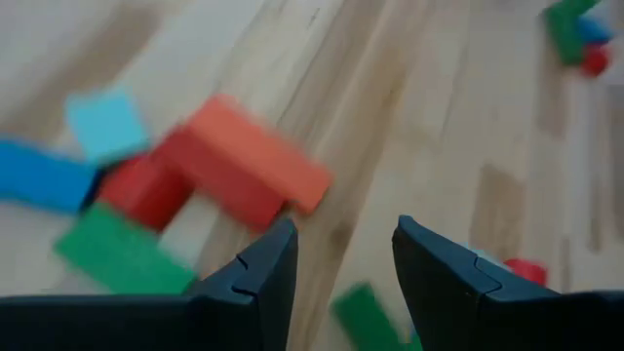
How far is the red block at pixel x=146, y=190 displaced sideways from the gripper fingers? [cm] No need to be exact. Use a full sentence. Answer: Taken left-right from the claw, the red block at pixel x=146, y=190 is located 9 cm to the left.
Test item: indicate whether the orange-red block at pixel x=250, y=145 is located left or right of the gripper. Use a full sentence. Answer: To bring the tool in line with the orange-red block at pixel x=250, y=145, nudge it left.
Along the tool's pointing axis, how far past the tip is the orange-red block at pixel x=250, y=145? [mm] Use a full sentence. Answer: For the fingertips to be even with the orange-red block at pixel x=250, y=145, the arm must advance 85 mm.
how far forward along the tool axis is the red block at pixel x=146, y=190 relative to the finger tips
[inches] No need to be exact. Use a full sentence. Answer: Along the tool axis, the red block at pixel x=146, y=190 sits beyond the tool tip by 2 in.
